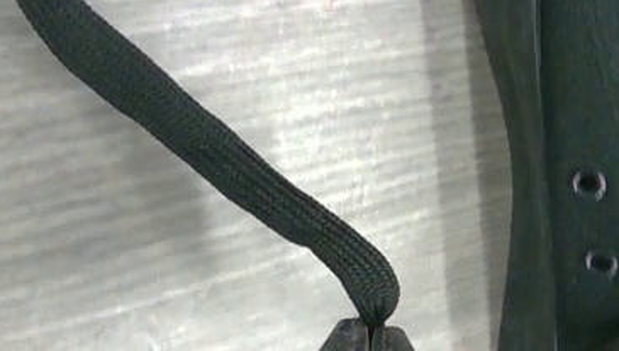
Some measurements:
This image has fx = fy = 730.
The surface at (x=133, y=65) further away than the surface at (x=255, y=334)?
no

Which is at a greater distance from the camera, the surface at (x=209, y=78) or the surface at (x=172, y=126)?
surface at (x=209, y=78)

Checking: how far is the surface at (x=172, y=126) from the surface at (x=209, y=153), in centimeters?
0.9

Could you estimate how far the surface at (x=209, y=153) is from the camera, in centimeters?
14.0

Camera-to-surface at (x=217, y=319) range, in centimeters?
18.6

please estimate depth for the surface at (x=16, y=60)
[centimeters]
15.4

